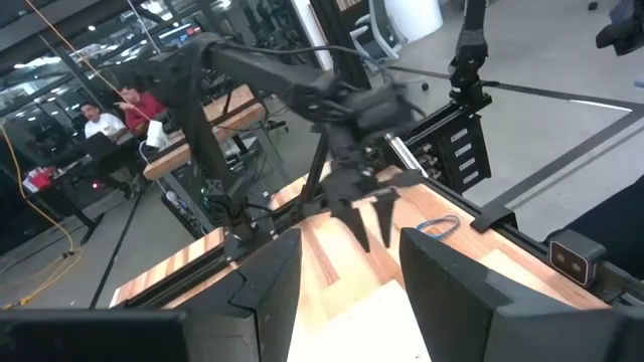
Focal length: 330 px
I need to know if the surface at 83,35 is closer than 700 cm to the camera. yes
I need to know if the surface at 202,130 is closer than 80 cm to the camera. yes
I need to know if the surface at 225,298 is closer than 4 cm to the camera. no
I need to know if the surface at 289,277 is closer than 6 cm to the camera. no
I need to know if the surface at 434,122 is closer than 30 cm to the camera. no
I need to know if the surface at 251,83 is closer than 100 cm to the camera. yes
